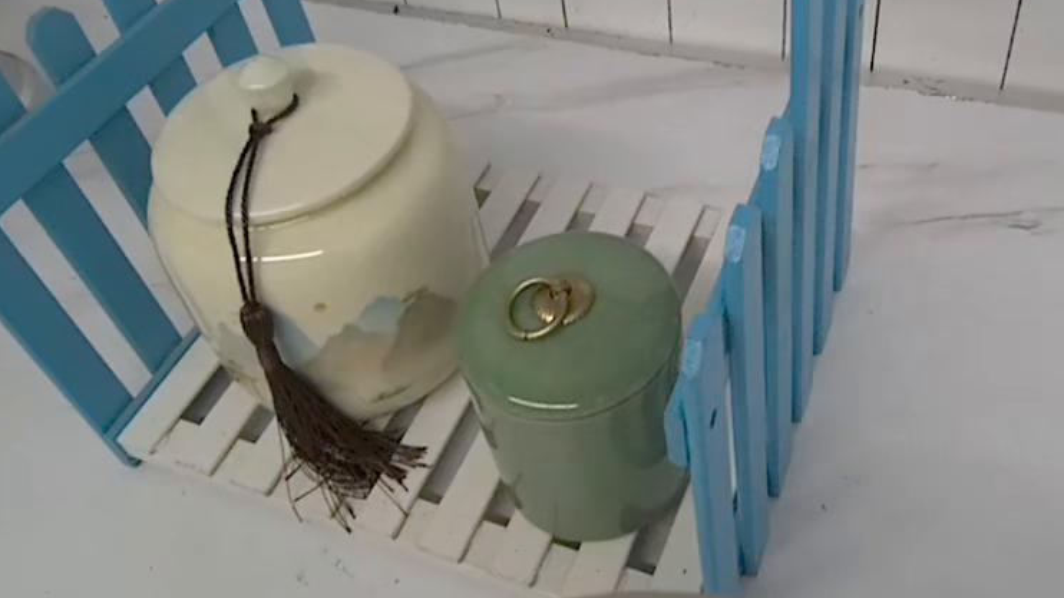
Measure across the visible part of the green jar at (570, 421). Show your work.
Physical size ≈ 11.3 cm
Edge pixels: (566, 232), (574, 542)
Apparent size = √((574 − 566)² + (542 − 232)²) = 310 px
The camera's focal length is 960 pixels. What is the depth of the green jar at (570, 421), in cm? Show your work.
Distance from the camera = focal length × physical size ÷ apparent size = 960 × 11.3 ÷ 310 = 35.0 cm
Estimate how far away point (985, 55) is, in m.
0.569
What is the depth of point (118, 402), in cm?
44.2
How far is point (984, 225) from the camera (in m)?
0.497
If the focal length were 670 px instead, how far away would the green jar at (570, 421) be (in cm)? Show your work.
Distance from the camera = focal length × physical size ÷ apparent size = 670 × 11.3 ÷ 310 = 24.4 cm
